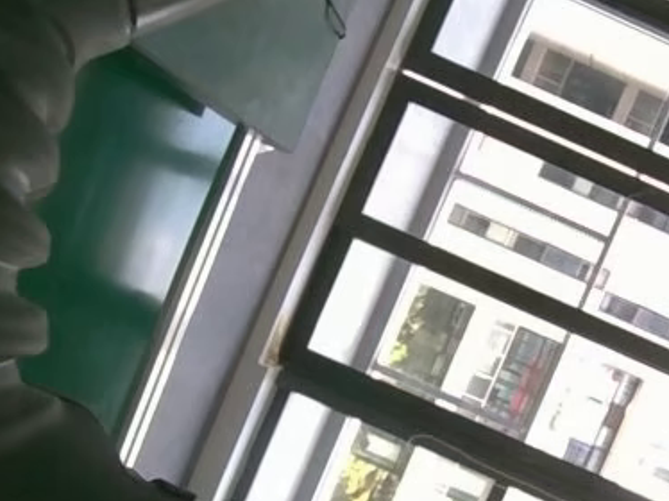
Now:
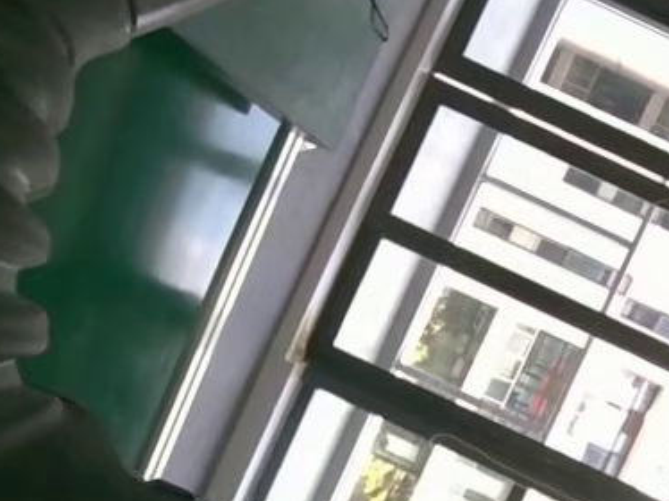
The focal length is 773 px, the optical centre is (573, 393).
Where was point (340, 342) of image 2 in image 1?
[314, 344]
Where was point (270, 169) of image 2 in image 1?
[228, 171]
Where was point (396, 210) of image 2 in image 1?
[367, 209]
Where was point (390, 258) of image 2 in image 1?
[363, 257]
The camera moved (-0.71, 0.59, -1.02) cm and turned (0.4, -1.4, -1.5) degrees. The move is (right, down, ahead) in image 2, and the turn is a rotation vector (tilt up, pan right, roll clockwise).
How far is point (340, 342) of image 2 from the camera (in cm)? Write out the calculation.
In image 1: (314, 344)
Lens distortion: small
Corrected for the turn = (314, 344) rotated by (-0.4, 1.4, 1.5) degrees = (336, 343)
Parallax in x = 336 - 340 = -4 px, too small to triangulate
Estimated depth ≈ 279.5 cm
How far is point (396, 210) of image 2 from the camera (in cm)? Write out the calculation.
In image 1: (367, 209)
Lens distortion: small
Corrected for the turn = (367, 209) rotated by (-0.4, 1.4, 1.5) degrees = (392, 211)
Parallax in x = 392 - 396 = -4 px, too small to triangulate
Estimated depth ≈ 283.9 cm
